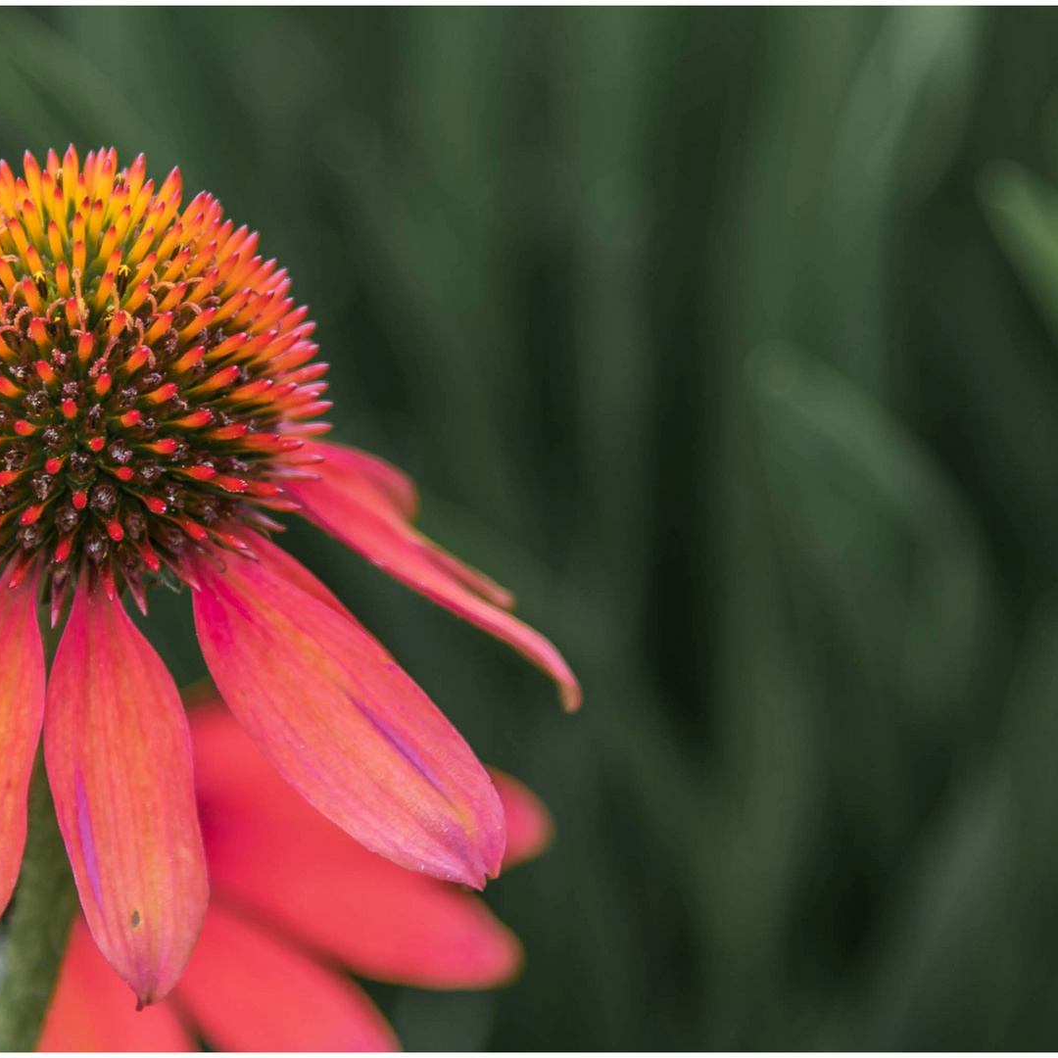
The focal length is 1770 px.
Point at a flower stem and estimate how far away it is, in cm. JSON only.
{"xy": [33, 928], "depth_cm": 12.2}
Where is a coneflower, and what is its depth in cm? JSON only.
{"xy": [62, 504], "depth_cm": 12.9}
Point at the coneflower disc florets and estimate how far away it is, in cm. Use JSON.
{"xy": [79, 371], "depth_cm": 13.0}
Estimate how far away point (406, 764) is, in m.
0.118
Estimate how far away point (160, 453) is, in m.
0.130
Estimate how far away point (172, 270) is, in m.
0.134
